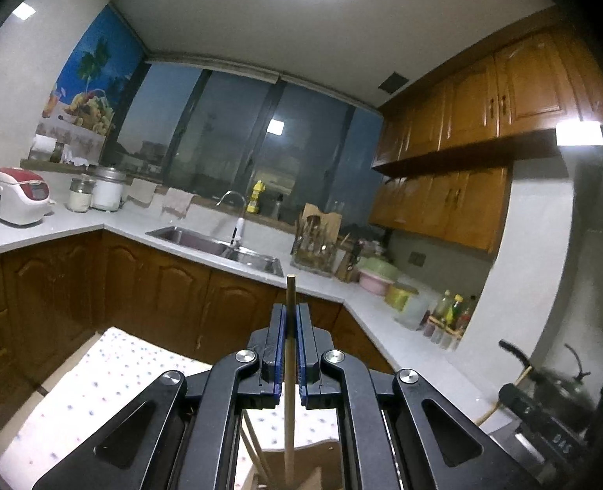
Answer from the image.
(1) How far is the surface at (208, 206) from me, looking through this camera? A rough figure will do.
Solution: 162 centimetres
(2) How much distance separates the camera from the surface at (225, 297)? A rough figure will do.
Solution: 119 centimetres
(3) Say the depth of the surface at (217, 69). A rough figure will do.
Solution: 158 centimetres
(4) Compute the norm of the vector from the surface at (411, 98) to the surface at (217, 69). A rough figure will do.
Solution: 158 centimetres
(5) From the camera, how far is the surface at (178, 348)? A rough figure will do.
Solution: 119 centimetres
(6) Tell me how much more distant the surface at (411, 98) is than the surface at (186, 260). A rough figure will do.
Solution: 25 centimetres
